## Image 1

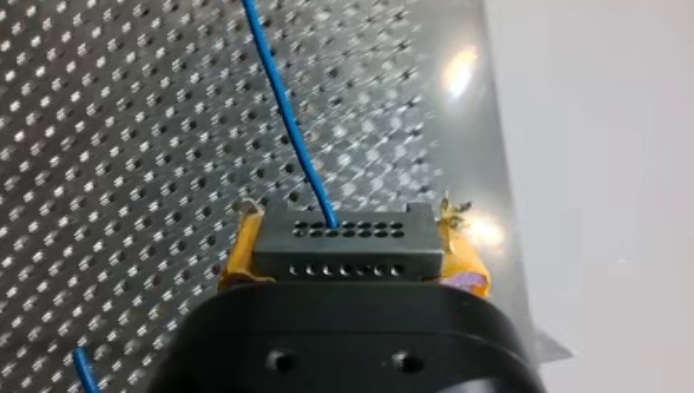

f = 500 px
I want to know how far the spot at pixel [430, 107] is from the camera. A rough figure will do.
0.35 m

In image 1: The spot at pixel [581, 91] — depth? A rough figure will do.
0.37 m

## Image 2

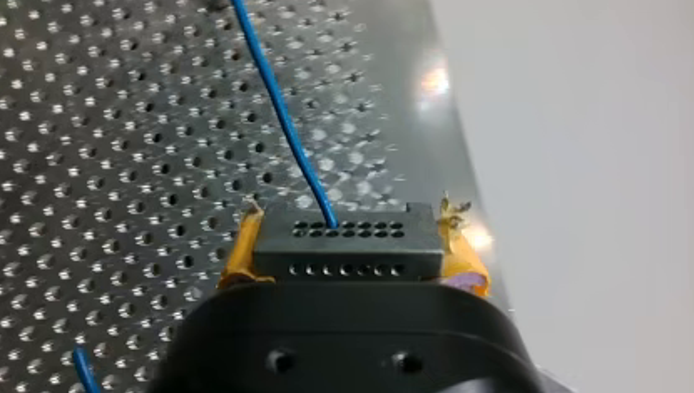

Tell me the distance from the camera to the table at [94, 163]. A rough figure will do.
0.31 m

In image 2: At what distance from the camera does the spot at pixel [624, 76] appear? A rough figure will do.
0.35 m

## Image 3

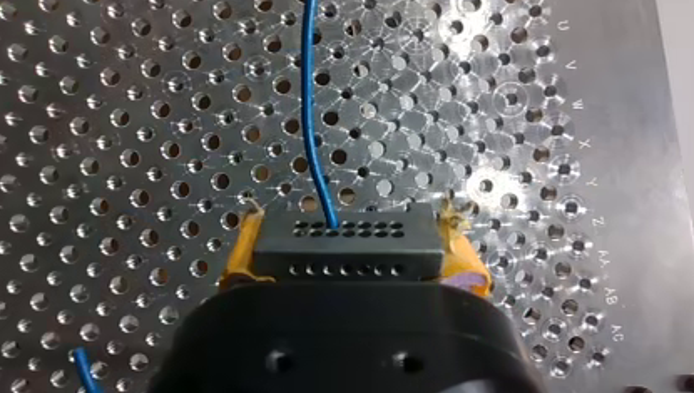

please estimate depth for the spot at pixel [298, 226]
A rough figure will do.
0.12 m

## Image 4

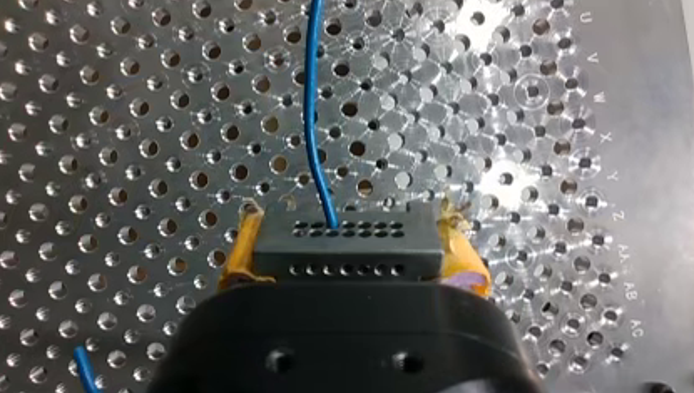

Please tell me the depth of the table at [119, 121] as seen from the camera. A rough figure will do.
0.25 m

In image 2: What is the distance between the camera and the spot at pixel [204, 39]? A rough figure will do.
0.32 m

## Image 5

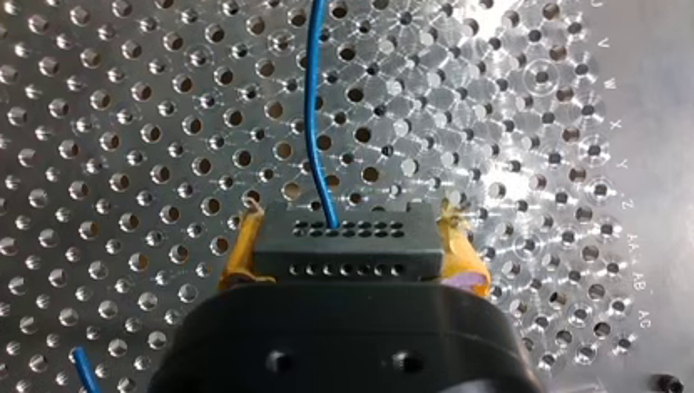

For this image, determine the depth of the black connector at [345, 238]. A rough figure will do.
0.11 m

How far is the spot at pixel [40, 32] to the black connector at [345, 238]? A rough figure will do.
0.21 m

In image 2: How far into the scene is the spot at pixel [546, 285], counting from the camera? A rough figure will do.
0.34 m

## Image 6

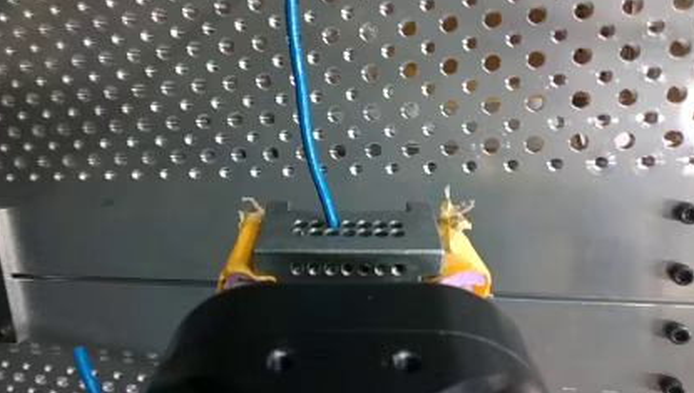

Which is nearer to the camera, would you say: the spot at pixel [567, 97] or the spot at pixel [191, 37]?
the spot at pixel [567, 97]

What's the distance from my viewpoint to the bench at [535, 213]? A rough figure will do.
0.25 m

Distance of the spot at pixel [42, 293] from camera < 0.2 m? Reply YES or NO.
NO

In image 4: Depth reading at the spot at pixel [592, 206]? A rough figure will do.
0.26 m

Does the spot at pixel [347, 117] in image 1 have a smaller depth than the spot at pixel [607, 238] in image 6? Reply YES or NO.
NO

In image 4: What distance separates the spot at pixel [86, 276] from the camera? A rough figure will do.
0.25 m

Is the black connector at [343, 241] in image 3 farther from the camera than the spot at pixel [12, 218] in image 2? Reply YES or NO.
NO

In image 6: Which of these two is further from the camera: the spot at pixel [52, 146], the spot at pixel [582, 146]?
the spot at pixel [52, 146]

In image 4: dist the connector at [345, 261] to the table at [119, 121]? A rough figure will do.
0.19 m

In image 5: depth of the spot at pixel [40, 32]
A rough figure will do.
0.24 m

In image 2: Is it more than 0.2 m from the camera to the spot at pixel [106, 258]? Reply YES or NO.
YES

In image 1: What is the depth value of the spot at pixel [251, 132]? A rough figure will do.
0.35 m

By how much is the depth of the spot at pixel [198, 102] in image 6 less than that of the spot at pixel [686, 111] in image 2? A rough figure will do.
0.06 m

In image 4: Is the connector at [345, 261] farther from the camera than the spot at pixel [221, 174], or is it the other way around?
the spot at pixel [221, 174]

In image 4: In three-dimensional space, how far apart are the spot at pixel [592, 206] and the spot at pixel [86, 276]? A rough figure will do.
0.26 m

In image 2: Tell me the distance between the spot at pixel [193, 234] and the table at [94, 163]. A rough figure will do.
0.07 m

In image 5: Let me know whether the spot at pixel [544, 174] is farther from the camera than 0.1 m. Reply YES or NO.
YES

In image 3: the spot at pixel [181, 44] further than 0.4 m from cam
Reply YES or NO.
NO

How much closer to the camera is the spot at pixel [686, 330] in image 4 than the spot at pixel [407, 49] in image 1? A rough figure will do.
0.09 m

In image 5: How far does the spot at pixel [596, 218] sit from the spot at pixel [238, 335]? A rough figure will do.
0.23 m

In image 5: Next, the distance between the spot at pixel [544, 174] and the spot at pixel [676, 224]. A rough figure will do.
0.07 m

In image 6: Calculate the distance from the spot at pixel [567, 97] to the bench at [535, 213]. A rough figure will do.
0.06 m

